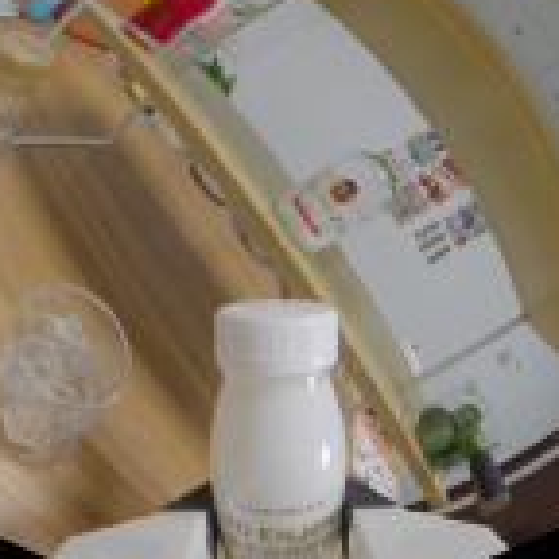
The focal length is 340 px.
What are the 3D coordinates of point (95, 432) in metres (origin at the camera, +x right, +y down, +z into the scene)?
(-0.120, 0.097, 0.180)

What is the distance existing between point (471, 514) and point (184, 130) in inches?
118.98

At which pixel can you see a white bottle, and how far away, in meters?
[277,444], 0.081 meters

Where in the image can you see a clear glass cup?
(44,370)

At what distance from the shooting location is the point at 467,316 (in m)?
1.954

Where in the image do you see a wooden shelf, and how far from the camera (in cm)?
[460, 102], 20.6 cm

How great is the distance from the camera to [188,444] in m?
0.243

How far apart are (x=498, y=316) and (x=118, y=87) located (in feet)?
7.613

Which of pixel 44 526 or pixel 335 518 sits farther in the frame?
pixel 44 526

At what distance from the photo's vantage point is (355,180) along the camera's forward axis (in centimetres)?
17.0

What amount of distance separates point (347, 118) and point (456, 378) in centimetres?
184.0

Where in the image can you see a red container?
(184, 9)

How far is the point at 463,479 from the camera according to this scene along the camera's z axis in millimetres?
2283

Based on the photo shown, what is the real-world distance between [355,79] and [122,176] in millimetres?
1846

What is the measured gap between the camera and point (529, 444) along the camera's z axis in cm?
206.5

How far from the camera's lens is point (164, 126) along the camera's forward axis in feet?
1.807

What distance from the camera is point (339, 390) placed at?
613 millimetres

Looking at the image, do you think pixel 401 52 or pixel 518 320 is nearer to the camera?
pixel 401 52

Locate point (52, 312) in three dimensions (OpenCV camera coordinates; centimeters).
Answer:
(-11.2, 1.3, 14.1)

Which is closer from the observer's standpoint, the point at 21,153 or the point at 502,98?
the point at 502,98

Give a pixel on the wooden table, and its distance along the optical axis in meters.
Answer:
[126,250], 0.315 meters

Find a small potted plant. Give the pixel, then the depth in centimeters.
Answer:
(452,432), 18.7 centimeters

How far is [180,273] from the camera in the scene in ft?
1.237
